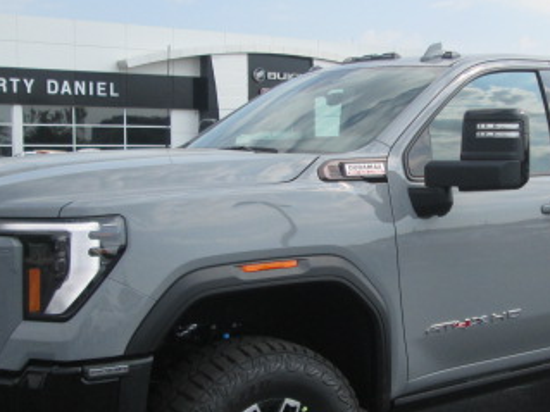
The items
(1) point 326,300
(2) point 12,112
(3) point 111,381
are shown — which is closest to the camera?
(3) point 111,381

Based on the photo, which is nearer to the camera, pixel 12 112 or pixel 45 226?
pixel 45 226

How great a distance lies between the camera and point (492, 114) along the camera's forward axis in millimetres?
3175

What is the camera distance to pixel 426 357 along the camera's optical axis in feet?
11.6

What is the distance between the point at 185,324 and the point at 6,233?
0.70m

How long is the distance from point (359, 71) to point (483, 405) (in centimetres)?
237

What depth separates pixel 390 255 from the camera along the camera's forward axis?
3.37 metres

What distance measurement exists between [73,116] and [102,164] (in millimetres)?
35463

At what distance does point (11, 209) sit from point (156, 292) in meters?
0.52

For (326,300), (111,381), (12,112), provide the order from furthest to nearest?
(12,112), (326,300), (111,381)

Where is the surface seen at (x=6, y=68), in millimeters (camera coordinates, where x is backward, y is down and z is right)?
(-36023, -5364, -10378)

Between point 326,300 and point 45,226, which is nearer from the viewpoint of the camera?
point 45,226

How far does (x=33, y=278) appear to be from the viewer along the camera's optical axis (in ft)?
9.30

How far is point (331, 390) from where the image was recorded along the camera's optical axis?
3.23 m

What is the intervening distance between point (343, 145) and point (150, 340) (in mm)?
1204

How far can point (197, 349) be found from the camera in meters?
3.22

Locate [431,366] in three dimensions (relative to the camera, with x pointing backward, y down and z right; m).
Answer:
(-3.56, 0.66, 0.64)

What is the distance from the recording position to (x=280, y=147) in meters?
3.85

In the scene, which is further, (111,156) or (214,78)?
(214,78)

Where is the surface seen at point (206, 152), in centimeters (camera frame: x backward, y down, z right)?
(-379, -22, -29)

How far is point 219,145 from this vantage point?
13.8ft

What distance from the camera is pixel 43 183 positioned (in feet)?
9.81

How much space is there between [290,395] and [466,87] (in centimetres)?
159
